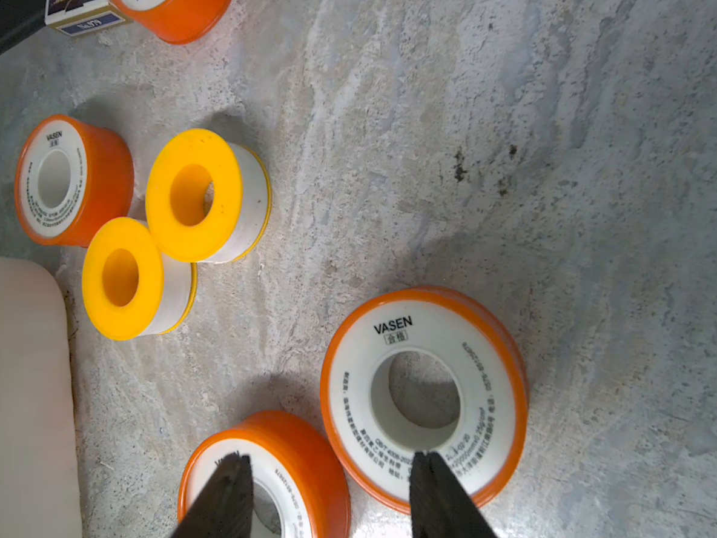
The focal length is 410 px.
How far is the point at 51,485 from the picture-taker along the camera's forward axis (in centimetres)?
21.5

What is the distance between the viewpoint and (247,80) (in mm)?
192

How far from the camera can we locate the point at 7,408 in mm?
198

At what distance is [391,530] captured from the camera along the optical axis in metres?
0.17

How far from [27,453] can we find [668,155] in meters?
0.31

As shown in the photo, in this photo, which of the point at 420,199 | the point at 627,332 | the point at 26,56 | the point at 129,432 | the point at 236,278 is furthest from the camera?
the point at 26,56

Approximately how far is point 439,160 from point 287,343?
0.320 feet

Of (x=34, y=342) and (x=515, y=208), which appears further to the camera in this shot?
(x=34, y=342)

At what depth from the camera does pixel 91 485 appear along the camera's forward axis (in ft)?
0.75

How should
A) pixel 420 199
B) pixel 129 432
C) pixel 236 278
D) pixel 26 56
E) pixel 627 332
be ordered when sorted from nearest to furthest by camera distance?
pixel 627 332
pixel 420 199
pixel 236 278
pixel 129 432
pixel 26 56

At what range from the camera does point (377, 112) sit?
0.555 feet

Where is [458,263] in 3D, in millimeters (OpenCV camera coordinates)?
(37, -3, 158)

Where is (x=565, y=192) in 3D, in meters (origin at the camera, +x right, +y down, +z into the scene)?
(0.070, -0.025, 0.146)

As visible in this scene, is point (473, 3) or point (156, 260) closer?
point (473, 3)

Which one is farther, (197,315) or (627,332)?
(197,315)

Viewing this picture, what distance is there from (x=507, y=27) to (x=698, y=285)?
0.10 m

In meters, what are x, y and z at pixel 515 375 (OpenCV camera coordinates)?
(0.046, 0.029, 0.129)

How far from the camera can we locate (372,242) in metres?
0.17

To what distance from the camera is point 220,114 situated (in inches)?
7.80

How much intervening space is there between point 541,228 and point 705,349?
5.5 centimetres

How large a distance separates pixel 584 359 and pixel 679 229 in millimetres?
47

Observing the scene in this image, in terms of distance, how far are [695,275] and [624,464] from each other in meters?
0.06

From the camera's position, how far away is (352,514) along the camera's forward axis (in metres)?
0.17
